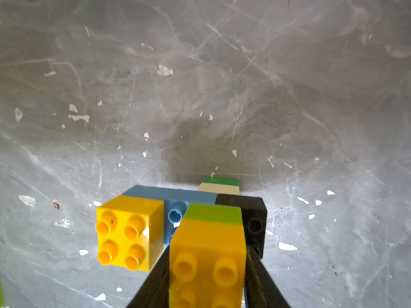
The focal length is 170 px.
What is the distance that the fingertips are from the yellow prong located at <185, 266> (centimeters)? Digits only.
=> 3
